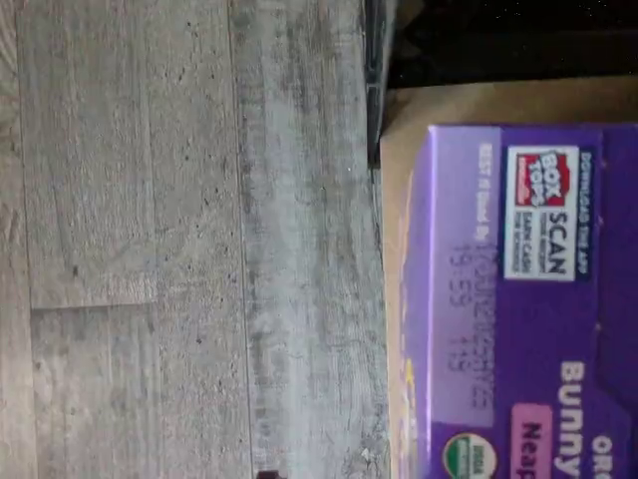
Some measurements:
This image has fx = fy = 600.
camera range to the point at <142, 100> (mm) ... 392
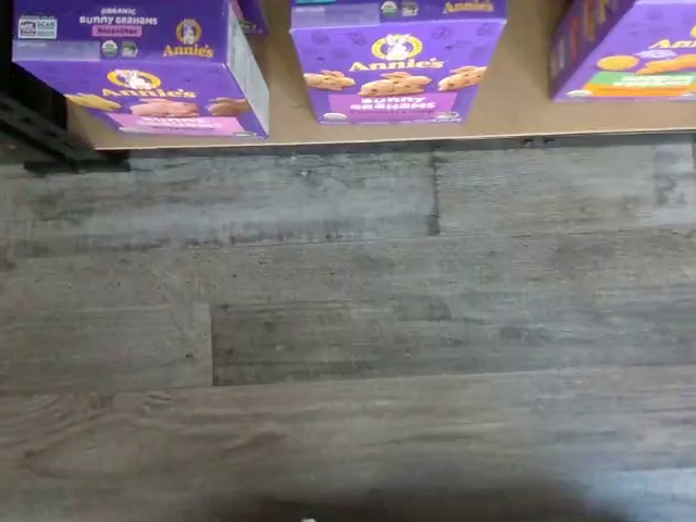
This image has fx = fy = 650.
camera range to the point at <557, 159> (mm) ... 681
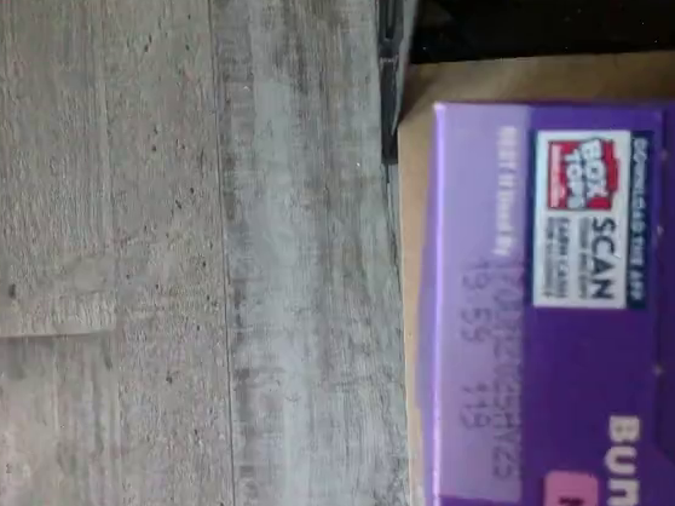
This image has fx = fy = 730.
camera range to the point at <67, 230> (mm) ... 381
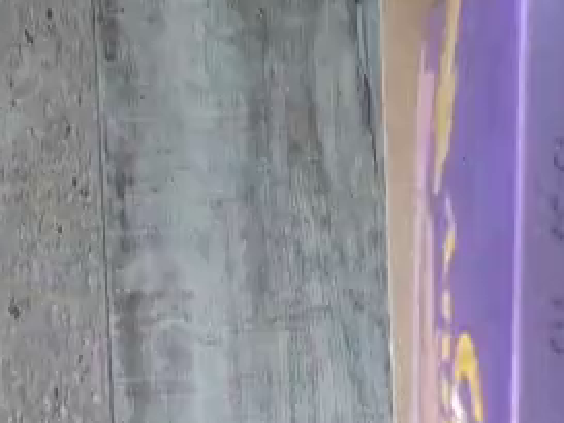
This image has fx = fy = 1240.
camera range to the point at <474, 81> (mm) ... 172
